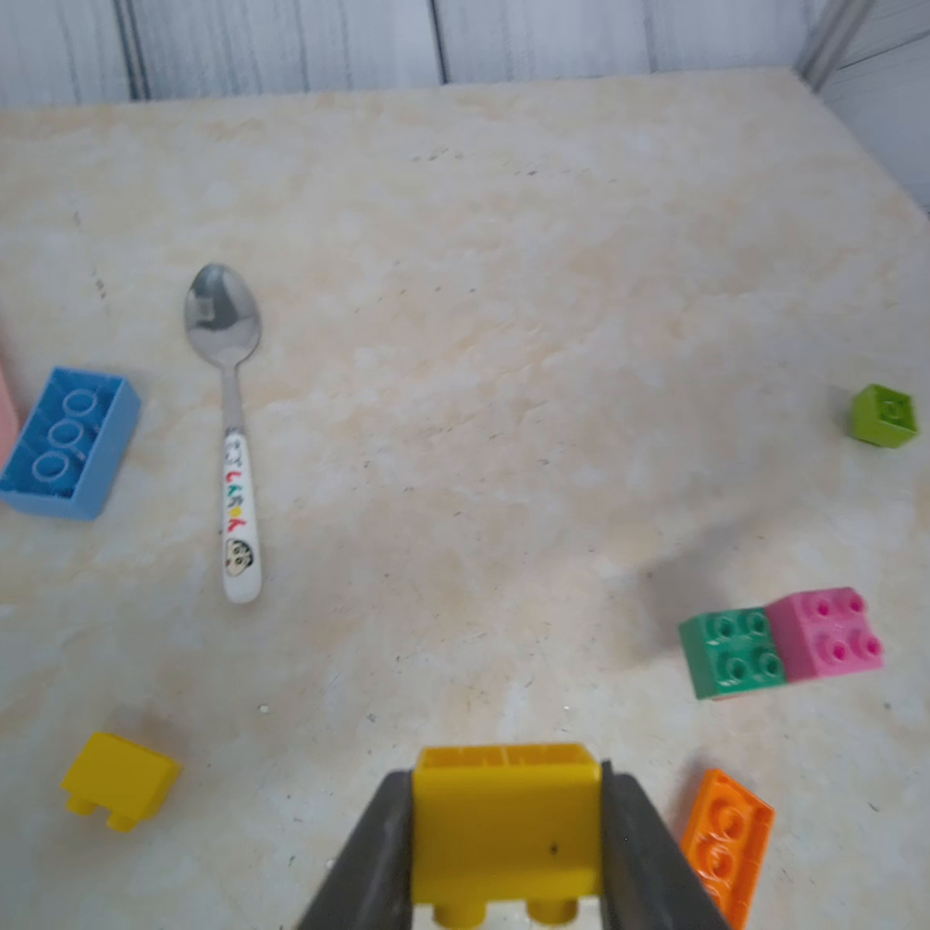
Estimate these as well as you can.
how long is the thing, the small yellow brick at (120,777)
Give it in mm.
It measures roughly 39 millimetres.
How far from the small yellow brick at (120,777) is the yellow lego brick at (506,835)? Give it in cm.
~20.4 centimetres
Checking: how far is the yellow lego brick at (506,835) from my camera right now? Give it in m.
0.084 metres, roughly.
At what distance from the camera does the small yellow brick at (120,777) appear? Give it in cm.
Looks like 20.9 centimetres.
